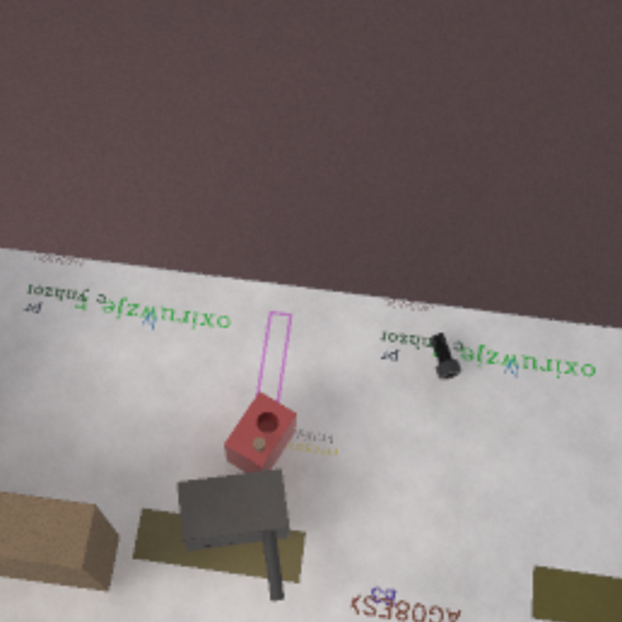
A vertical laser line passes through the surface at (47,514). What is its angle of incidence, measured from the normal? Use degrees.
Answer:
0 deg.
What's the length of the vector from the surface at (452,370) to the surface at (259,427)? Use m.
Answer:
0.203 meters.
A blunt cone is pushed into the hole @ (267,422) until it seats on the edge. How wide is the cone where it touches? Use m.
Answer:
0.021 meters.
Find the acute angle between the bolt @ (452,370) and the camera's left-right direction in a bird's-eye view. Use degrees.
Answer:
75 deg.
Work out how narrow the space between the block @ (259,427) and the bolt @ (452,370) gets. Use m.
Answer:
0.155 meters.
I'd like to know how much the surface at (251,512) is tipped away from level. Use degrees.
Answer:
0 deg.
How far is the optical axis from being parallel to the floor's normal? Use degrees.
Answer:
25 deg.
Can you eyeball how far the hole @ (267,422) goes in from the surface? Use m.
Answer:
0.026 meters.
